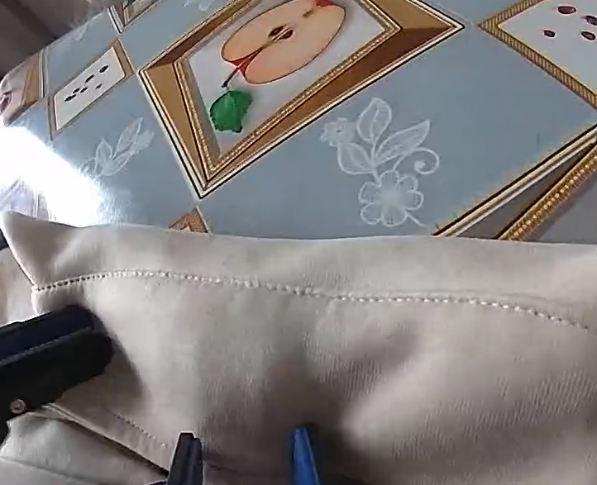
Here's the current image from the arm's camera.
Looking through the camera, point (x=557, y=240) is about 5.3 in away.
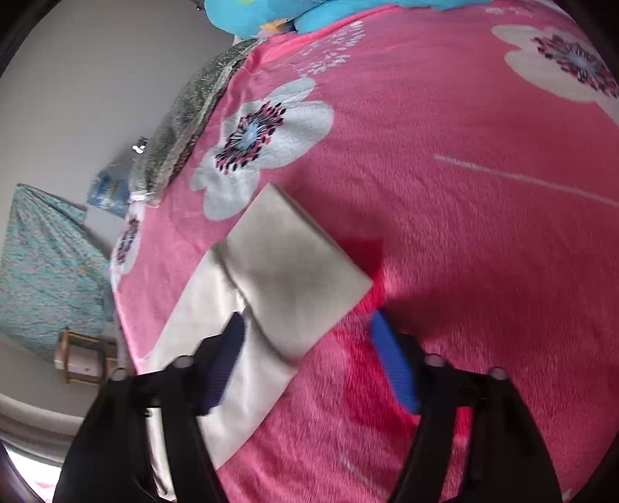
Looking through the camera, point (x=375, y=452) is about 3.4 in away.
